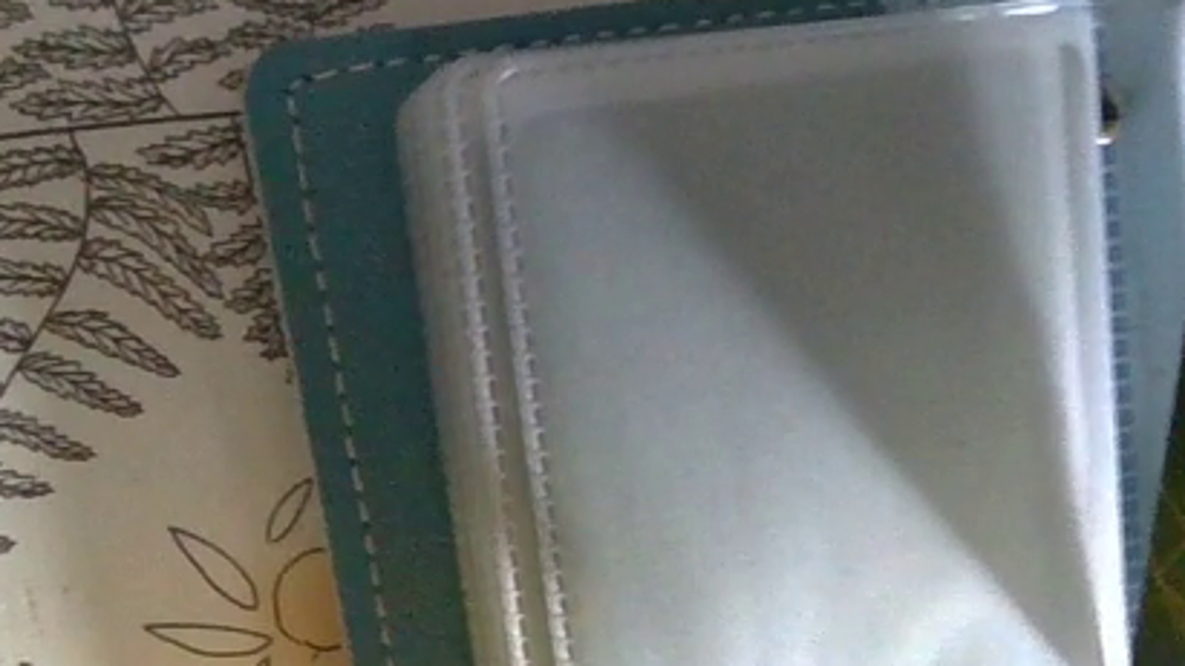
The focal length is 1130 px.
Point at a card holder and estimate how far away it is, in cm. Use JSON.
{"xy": [765, 292], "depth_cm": 9.6}
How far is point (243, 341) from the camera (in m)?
0.100
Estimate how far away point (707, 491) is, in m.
0.097
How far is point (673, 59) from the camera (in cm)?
9.1
